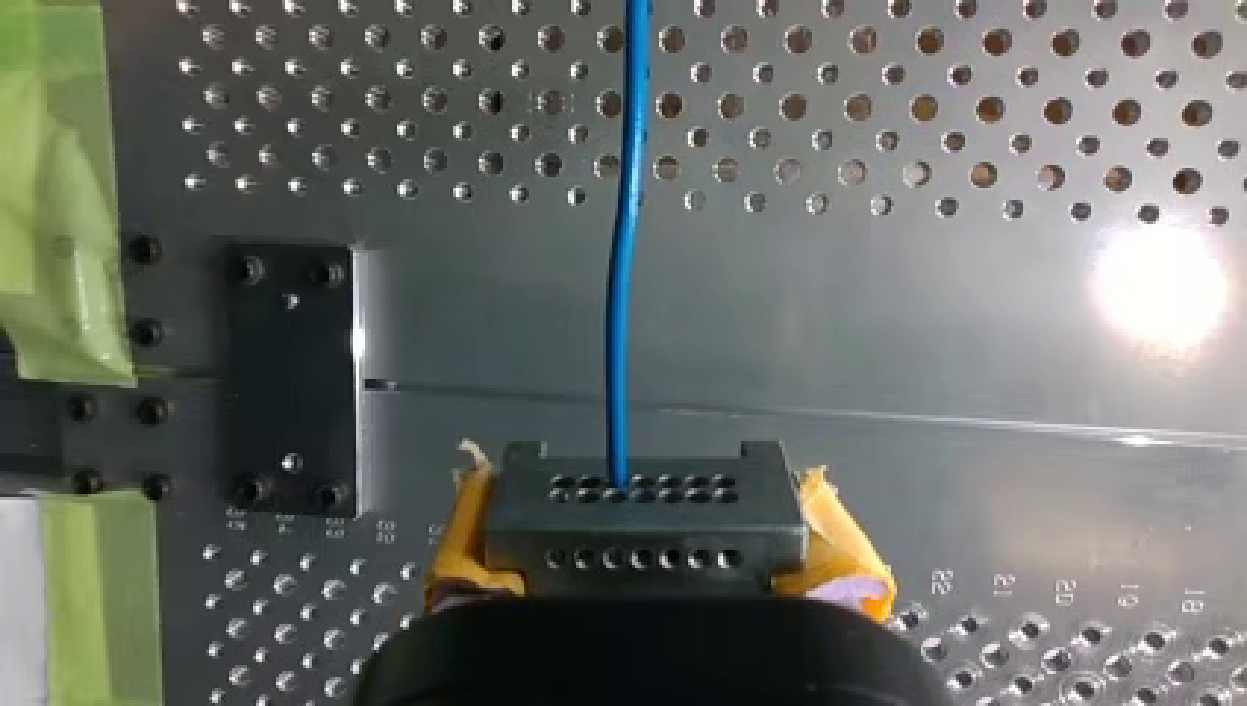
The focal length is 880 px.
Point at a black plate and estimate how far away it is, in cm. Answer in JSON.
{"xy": [298, 372], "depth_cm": 32.2}
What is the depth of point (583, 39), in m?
0.291
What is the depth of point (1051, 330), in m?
0.285
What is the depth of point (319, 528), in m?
0.335
